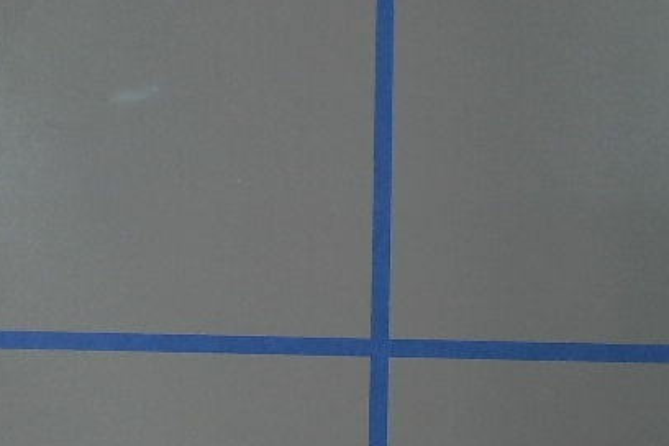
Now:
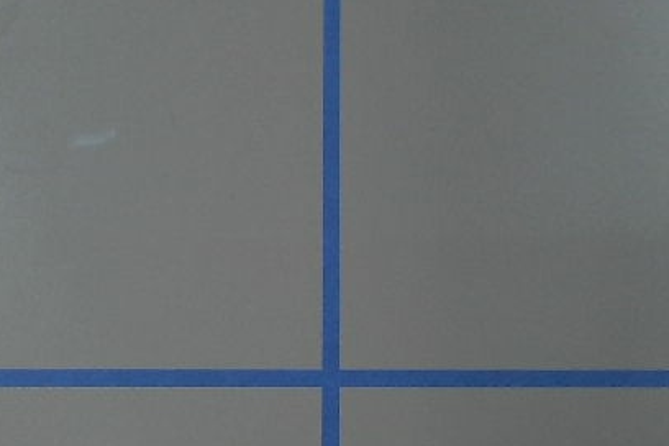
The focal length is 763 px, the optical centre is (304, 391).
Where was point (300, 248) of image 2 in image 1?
[350, 212]
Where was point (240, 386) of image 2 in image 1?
[285, 354]
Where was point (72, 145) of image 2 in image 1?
[114, 100]
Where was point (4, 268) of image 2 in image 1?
[42, 227]
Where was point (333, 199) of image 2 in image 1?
[385, 161]
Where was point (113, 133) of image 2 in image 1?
[157, 88]
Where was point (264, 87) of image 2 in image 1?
[315, 42]
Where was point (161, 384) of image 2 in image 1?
[204, 350]
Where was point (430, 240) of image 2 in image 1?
[485, 205]
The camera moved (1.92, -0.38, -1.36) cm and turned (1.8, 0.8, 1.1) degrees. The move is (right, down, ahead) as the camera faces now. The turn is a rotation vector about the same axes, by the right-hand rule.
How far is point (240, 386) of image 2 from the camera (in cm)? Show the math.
Same point in image 1: (285, 354)
Lens distortion: small
With the camera's turn undone = (285, 354) rotated by (-1.8, -0.8, -1.1) degrees = (274, 378)
Disparity in x = 274 − 240 = 34 px
Pixels from centre = 274 − 304 = -30 px
Depth = (focal length × move right − pixels from centre × move ahead) / disparity = (763 × 1.92 − (-30) × (-1.36)) / 34 = (1464.96 − 40.8) / 34 = 1424.16 / 34 = 41.9 cm
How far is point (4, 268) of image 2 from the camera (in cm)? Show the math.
Same point in image 1: (42, 227)
Lens distortion: small
With the camera's turn undone = (42, 227) rotated by (-1.8, -0.8, -1.1) degrees = (29, 256)
Disparity in x = 29 − 4 = 25 px
Pixels from centre = 29 − 304 = -275 px
Depth = (focal length × move right − pixels from centre × move ahead) / disparity = (763 × 1.92 − (-275) × (-1.36)) / 25 = (1464.96 − 374) / 25 = 1090.96 / 25 = 43.6 cm
